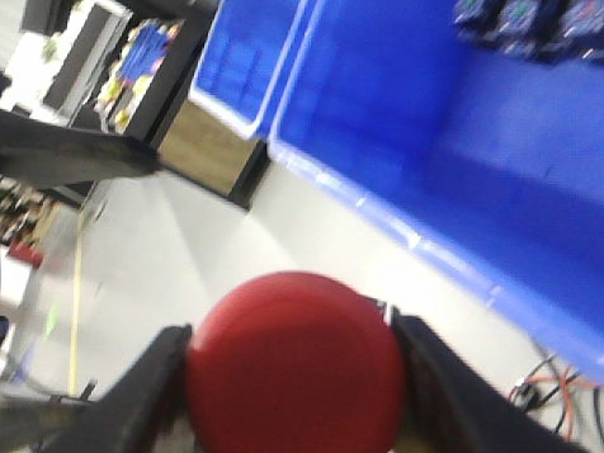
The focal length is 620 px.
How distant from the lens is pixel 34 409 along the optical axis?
198 mm

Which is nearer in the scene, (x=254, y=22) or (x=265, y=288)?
(x=265, y=288)

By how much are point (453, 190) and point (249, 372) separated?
1.607ft

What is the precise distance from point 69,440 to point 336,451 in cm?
4.4

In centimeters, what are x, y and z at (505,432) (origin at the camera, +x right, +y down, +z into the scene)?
(2.4, 2.5, 7.8)

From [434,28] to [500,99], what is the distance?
9.5 cm

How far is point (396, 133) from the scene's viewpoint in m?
0.60

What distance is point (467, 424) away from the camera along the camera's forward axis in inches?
3.13

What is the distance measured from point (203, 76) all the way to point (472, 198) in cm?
57.7

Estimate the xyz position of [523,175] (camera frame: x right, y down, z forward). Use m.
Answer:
(0.174, -0.040, 0.499)

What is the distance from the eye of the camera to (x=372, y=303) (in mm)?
113

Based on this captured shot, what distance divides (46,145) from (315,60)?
1.280ft

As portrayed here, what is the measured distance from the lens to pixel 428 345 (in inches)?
3.97

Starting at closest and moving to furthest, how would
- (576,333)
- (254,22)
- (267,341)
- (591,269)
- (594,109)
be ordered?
(267,341) < (576,333) < (591,269) < (594,109) < (254,22)

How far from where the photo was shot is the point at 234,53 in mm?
988

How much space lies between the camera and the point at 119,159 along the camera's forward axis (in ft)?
0.64

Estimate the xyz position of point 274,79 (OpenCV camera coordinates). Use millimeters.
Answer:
(-27, -145, 610)

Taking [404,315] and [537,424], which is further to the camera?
[404,315]

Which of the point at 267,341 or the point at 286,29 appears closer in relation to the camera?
the point at 267,341

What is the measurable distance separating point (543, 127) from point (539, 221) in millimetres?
78

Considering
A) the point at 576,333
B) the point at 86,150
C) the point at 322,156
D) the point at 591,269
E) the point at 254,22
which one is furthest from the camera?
the point at 254,22

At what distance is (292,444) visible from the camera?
104 millimetres

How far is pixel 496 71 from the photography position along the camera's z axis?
55.8cm
